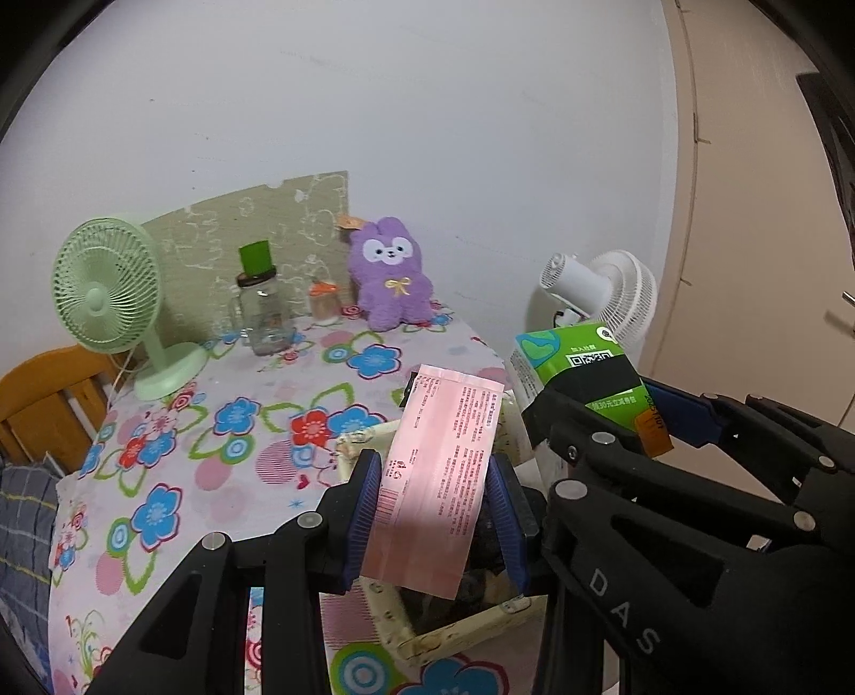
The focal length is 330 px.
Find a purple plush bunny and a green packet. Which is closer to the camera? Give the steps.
Purple plush bunny: pixel (390, 273), depth ~ 54.4 cm
Green packet: pixel (570, 343), depth ~ 13.4 cm
Compare the depths: 13.4 < 54.4
Closer: green packet
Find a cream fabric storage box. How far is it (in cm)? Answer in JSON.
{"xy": [455, 631], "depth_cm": 11.7}
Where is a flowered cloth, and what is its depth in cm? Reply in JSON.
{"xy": [214, 428], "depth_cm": 36.8}
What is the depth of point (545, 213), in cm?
71.7
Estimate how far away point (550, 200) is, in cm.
70.2
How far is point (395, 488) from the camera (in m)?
0.112
